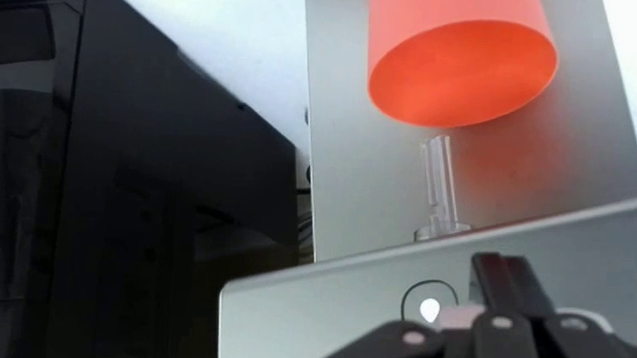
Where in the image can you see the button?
(429, 309)

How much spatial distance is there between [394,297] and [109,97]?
0.29 metres

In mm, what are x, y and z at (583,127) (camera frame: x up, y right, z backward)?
(26, 134, -311)

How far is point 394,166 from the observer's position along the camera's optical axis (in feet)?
1.17

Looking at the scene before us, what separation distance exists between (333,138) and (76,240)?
163 millimetres

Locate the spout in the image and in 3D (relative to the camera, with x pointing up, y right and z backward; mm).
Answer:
[440, 181], at (-1, 53, -270)

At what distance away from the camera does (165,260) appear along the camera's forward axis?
461 millimetres

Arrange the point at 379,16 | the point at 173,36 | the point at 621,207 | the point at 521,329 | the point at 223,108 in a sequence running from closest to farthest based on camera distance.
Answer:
1. the point at 521,329
2. the point at 621,207
3. the point at 379,16
4. the point at 173,36
5. the point at 223,108

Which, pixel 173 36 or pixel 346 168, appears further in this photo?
pixel 173 36

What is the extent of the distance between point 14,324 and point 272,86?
31.5 cm

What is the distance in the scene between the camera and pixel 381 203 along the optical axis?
352 millimetres

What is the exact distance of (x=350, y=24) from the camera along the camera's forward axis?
15.98 inches

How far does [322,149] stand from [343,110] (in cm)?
2.7

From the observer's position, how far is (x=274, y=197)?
2.060ft

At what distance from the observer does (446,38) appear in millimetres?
271

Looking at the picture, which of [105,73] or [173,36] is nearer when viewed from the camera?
[105,73]

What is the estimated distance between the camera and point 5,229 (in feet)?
1.21

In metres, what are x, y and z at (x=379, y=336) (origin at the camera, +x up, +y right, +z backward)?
(-0.030, 0.012, -0.118)

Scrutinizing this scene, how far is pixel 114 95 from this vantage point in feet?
1.48
